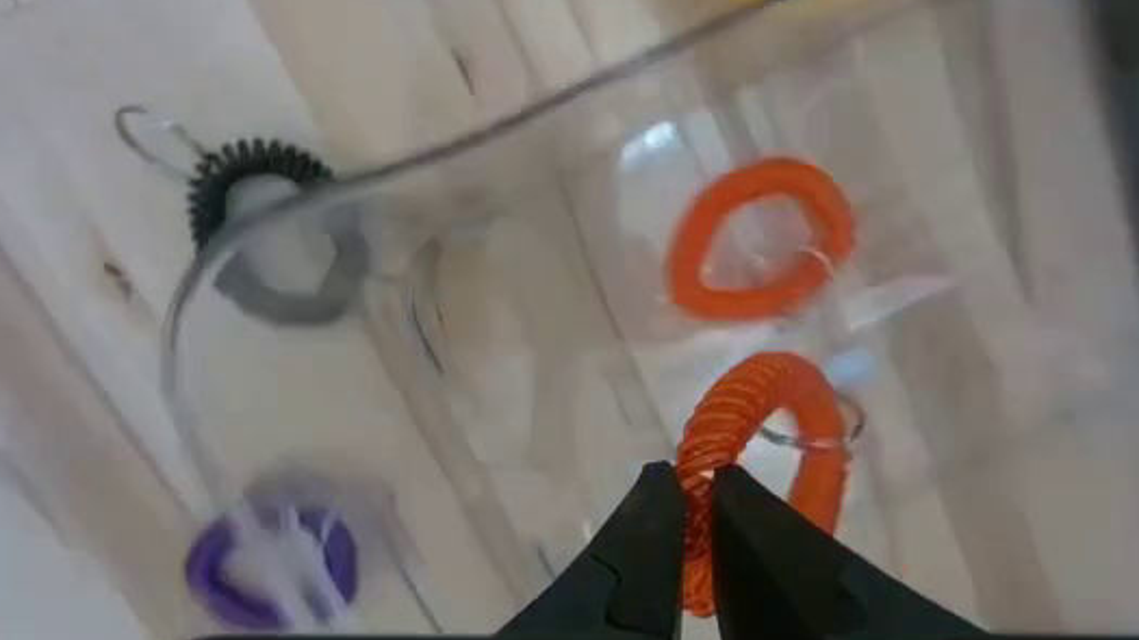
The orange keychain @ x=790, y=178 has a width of 2.3 in.
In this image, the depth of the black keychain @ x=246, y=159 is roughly 7.8 in.
